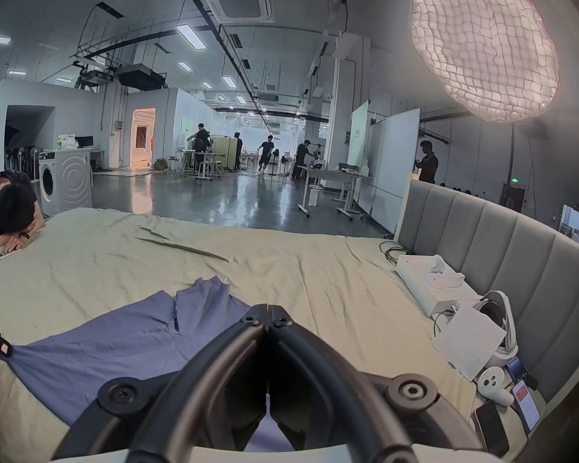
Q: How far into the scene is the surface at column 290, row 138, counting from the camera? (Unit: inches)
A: About 262.9 inches from the camera.
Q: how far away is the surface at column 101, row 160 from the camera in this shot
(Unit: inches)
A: Its depth is about 192.7 inches.
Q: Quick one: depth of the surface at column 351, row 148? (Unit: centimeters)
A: About 425.8 centimeters.
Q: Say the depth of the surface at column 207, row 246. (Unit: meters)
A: Close to 0.745 meters.
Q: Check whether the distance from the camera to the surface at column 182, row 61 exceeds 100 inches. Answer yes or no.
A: yes
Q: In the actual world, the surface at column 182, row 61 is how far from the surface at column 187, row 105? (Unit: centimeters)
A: I get 171.8 centimeters.
